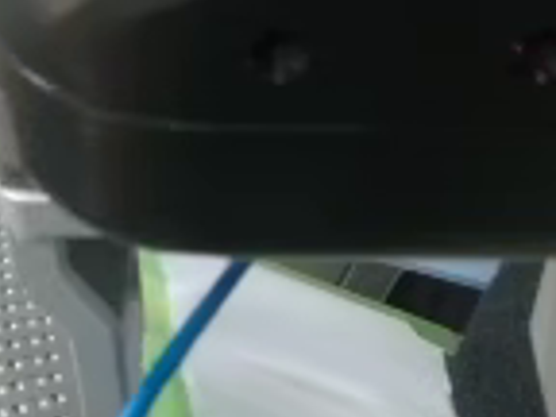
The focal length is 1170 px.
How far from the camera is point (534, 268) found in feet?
2.78

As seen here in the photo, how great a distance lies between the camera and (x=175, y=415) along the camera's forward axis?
574mm

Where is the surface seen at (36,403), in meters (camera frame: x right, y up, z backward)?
(-0.109, -0.087, -0.520)

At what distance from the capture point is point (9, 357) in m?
0.55

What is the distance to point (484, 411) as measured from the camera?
849mm

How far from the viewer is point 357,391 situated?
0.76m

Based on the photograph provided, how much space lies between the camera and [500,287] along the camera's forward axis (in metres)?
0.87

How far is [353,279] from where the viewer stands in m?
0.99

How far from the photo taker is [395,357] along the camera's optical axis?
858 mm

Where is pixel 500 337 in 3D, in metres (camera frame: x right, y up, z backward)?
(0.163, -0.095, -0.861)

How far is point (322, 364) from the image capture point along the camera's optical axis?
0.76 metres

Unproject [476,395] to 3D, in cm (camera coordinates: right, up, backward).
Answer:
(14.7, -13.8, -85.7)
